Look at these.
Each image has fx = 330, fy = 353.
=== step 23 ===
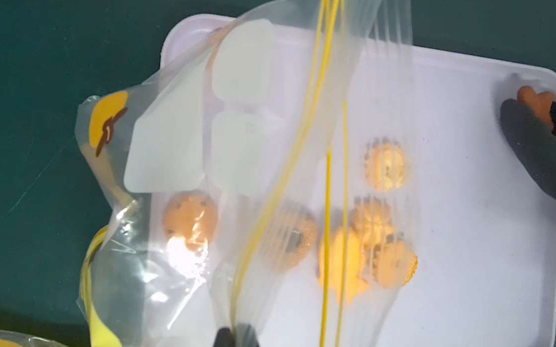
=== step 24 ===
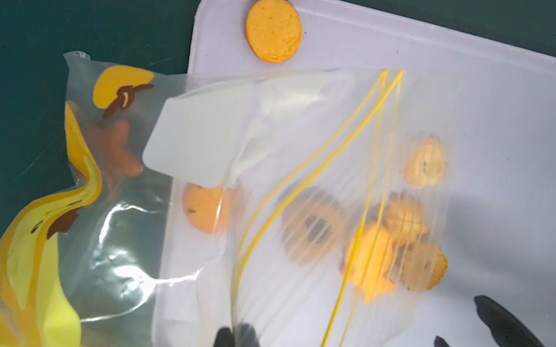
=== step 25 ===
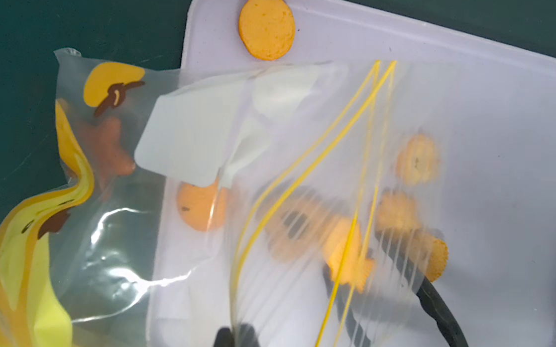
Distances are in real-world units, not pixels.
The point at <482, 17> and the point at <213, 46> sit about 22.8 centimetres from each other.
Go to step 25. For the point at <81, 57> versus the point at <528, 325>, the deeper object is the point at <528, 325>.
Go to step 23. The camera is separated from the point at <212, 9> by 25.3 centimetres.
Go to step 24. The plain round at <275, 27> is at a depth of 23.6 centimetres.
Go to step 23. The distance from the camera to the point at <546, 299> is 36.2 centimetres.
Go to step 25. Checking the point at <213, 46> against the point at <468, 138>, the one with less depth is the point at <213, 46>.
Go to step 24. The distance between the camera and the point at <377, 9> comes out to 26.7 centimetres.
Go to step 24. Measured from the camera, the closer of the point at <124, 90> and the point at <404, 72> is the point at <124, 90>.
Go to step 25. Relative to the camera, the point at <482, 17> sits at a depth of 30.0 centimetres.
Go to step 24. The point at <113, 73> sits 20.9 centimetres from the camera.
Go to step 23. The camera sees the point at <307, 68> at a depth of 27.6 centimetres.
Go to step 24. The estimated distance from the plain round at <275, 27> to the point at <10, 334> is 26.1 centimetres.
